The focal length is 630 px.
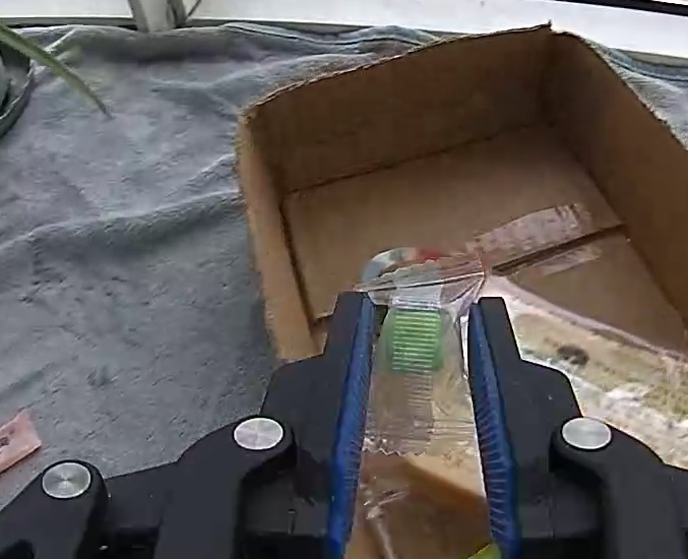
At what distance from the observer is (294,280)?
26.6 centimetres

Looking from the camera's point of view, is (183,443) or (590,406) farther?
(183,443)

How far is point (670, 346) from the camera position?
0.782 ft

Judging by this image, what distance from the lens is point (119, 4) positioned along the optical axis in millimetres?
427

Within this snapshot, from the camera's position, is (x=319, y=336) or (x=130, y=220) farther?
(x=130, y=220)

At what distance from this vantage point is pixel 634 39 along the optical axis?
331 mm

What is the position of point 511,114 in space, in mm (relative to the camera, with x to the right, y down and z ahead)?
(86, -84, 307)

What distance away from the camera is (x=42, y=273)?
0.310 metres

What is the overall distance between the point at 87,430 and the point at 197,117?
0.647 ft

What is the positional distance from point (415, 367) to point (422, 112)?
0.199 m

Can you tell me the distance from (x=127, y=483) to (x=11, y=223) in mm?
310

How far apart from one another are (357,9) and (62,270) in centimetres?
24.3

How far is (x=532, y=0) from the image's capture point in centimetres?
35.5

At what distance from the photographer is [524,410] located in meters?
0.087

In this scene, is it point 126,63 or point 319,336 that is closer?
point 319,336

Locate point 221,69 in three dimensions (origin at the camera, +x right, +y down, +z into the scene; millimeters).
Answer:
(-81, -132, 381)

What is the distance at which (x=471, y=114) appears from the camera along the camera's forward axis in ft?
0.992
